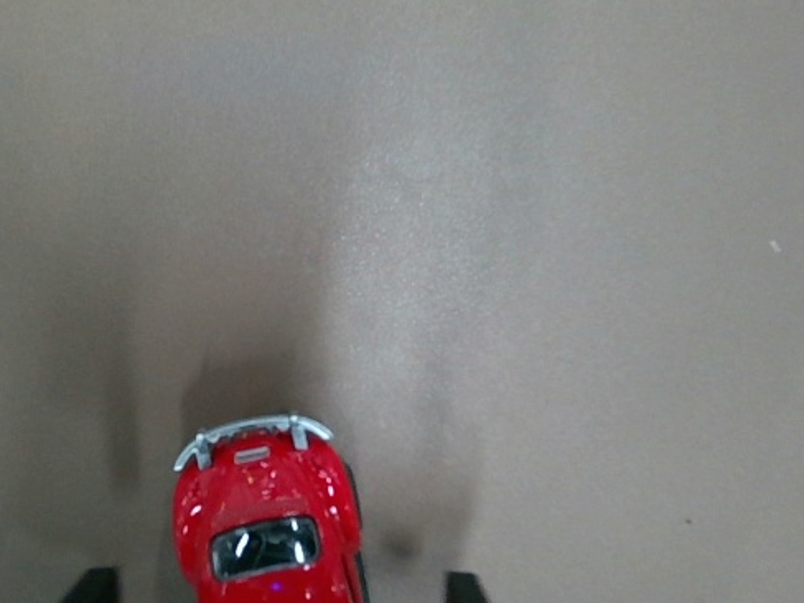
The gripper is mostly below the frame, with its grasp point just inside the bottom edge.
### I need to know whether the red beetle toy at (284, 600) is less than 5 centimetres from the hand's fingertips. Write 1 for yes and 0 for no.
1

